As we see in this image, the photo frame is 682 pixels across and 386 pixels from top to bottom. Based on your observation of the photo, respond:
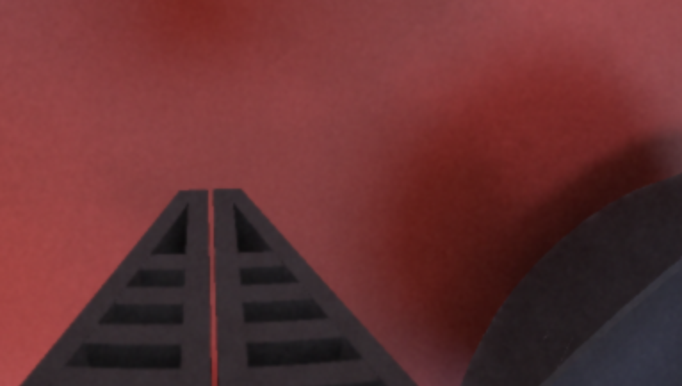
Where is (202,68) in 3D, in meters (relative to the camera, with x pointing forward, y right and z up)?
(0.104, -0.026, 0.024)

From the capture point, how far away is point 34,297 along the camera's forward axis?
12.4 centimetres

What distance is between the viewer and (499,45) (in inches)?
4.64

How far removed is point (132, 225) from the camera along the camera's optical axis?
11.9 cm

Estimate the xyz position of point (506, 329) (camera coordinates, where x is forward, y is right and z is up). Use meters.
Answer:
(0.121, 0.037, -0.030)

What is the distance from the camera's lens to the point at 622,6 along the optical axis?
0.397 ft

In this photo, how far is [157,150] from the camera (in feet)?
0.36

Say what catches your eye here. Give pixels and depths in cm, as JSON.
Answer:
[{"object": "bowl", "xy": [657, 351], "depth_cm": 18.3}]

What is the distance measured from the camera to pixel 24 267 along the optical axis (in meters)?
0.12

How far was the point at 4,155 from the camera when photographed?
10.3 centimetres

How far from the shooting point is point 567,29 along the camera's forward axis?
0.12 meters
